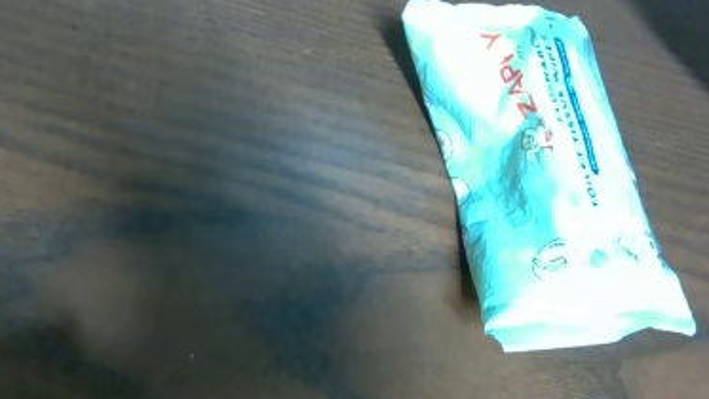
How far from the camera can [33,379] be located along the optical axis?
155 mm

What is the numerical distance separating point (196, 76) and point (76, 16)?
45mm

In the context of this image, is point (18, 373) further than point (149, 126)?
No

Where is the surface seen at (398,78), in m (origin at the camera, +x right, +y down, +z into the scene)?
(0.015, -0.045, 0.235)

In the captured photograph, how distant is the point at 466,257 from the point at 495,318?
3.7 centimetres

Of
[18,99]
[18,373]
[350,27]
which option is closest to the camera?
[18,373]

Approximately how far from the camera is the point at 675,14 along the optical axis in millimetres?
305

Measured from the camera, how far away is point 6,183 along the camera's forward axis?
0.554 ft

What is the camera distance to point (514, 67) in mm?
208

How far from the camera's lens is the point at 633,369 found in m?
0.229

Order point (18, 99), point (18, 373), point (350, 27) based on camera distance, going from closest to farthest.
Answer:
point (18, 373) < point (18, 99) < point (350, 27)

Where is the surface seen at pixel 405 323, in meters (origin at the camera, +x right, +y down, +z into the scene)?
(0.016, 0.040, 0.202)

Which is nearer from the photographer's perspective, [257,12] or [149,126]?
[149,126]

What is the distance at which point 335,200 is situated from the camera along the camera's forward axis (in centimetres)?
20.8

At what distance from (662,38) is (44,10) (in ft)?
0.844

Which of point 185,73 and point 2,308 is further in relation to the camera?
point 185,73

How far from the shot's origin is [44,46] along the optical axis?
188 mm

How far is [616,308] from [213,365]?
4.86 inches

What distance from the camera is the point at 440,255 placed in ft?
0.709

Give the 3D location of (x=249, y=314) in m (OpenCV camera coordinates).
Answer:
(-0.032, 0.035, 0.184)

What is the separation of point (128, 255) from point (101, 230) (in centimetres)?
1.1

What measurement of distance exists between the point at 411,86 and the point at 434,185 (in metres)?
0.039

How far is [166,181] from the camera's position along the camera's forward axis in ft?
0.617
